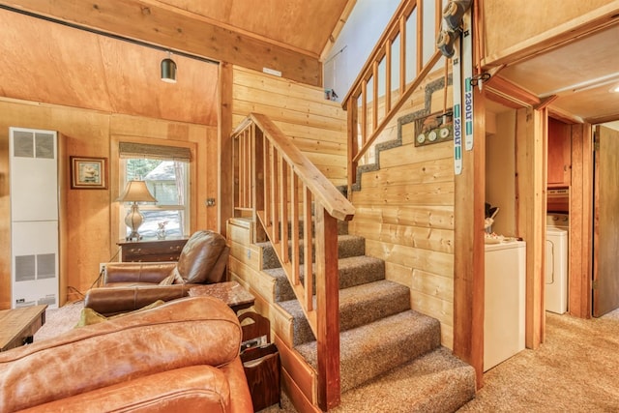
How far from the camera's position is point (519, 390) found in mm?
1744

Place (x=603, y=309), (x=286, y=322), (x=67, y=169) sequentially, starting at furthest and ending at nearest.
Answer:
(x=67, y=169)
(x=603, y=309)
(x=286, y=322)

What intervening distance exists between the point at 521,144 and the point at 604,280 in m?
1.93

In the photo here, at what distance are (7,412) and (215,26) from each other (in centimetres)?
347

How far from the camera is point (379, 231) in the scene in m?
2.43

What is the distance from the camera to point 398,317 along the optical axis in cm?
199

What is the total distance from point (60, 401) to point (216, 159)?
4.00 metres

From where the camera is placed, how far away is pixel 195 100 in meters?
3.83

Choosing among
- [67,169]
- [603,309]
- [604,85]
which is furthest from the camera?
[67,169]

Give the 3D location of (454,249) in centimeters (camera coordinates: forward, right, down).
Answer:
(180, 95, 28)

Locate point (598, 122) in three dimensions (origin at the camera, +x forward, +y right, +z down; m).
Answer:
(2.75, 2.90, -0.84)

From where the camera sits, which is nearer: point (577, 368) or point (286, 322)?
point (286, 322)

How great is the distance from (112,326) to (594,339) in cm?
354

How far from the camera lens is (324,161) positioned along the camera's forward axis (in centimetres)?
351

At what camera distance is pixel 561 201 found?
313 centimetres

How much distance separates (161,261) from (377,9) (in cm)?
407

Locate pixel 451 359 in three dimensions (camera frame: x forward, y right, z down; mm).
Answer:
(1756, 909, 981)

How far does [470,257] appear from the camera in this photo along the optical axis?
1.68 metres

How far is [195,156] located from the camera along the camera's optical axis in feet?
13.6

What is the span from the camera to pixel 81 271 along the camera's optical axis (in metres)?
3.54

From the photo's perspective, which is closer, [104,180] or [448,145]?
[448,145]

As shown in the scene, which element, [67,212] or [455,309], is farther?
[67,212]

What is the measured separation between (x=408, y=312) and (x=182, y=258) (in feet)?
6.21
